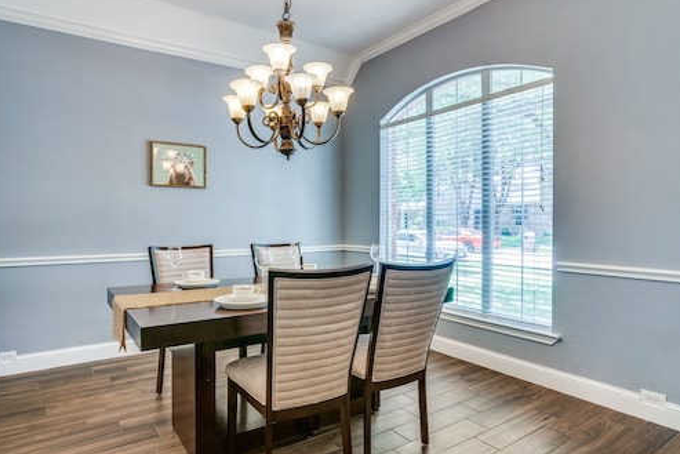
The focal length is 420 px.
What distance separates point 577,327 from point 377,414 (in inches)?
57.9

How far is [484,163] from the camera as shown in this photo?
11.4ft

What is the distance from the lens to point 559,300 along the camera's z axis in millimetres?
3003

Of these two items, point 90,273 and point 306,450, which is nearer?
point 306,450

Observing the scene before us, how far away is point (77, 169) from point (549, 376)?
3898 millimetres

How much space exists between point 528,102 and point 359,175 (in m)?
1.95

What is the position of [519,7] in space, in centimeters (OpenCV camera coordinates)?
(133, -164, 319)

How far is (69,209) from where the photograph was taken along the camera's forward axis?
3.25 m

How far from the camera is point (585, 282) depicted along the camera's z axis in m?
2.87

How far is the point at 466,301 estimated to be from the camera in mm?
3656

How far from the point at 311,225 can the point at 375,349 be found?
9.09 ft

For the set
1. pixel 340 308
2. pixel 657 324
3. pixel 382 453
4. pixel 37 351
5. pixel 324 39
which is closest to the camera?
pixel 340 308

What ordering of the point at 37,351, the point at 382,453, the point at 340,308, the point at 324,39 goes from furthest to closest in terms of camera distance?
the point at 324,39 > the point at 37,351 > the point at 382,453 > the point at 340,308

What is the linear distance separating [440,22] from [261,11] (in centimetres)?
159

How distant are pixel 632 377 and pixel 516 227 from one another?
1178mm

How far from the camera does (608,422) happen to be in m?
2.54

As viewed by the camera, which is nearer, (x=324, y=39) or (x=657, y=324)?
(x=657, y=324)

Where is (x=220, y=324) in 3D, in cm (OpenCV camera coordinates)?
(-51, 41, 175)

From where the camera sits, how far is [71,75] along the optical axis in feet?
10.6

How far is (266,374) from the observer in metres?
1.67

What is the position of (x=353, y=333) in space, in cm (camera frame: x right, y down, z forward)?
(5, 46, 182)

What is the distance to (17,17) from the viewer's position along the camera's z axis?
299 cm

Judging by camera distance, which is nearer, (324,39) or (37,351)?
(37,351)
